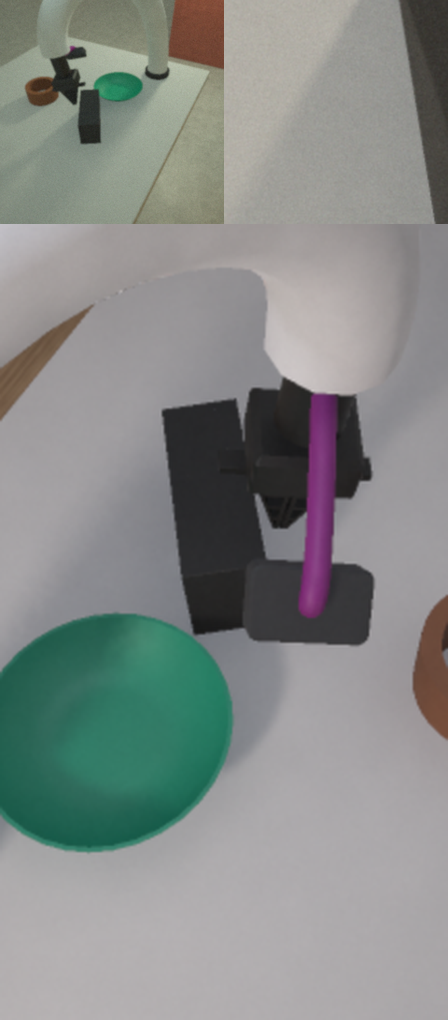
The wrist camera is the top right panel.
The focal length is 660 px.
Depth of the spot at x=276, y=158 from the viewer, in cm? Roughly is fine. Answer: 19 cm
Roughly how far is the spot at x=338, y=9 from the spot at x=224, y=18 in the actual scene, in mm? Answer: 26 mm
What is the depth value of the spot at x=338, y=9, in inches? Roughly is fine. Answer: 6 in
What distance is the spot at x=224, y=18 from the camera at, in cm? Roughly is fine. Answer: 16 cm
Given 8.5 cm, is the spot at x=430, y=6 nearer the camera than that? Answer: No
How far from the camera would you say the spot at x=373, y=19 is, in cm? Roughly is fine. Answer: 16 cm
